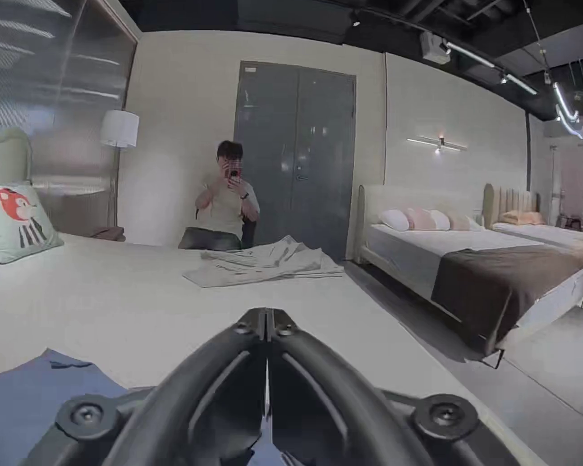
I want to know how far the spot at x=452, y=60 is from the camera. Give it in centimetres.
293.4 centimetres.
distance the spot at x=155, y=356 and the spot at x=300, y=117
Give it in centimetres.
279.9 centimetres.
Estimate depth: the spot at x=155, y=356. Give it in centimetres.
45.7 centimetres.
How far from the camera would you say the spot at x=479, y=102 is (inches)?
122.1 inches.
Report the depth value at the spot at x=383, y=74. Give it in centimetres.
279.9 centimetres.
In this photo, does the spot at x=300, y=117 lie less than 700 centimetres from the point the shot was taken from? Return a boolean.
True
